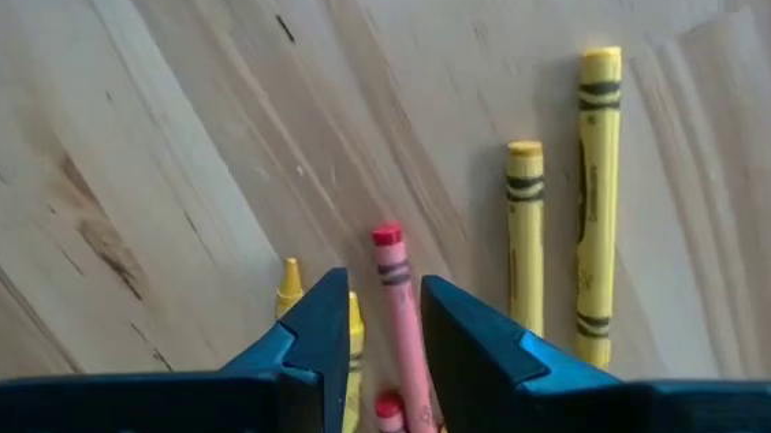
Suppose the yellow crayon at pixel 602,59 and a cup placed at the exact middle of the image trade positions. Which way does the yellow crayon at pixel 602,59 travel, right or left?
Left
Which should a helper touch first if told to work through the objects from left to right in this photo, the pink crayon at pixel 393,262 or the yellow crayon at pixel 602,59?
The pink crayon
If you crop this photo from the top edge downward, is the yellow crayon at pixel 602,59 the last of the two to be cut away, compared with the red crayon at pixel 390,411?
No
